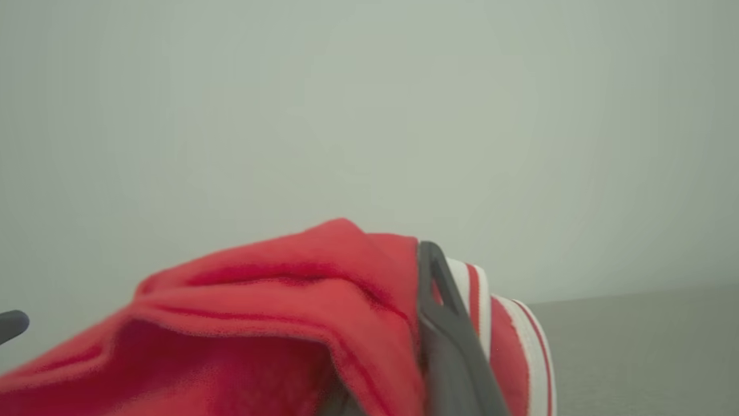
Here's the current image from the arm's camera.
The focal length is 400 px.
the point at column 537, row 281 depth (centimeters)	72.5
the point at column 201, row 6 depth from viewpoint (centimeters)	61.9
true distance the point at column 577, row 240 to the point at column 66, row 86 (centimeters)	89.6
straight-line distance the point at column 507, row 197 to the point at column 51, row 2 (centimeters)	77.7
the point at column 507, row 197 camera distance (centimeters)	67.9
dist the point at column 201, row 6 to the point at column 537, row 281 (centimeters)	73.0
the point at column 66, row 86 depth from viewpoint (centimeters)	65.6
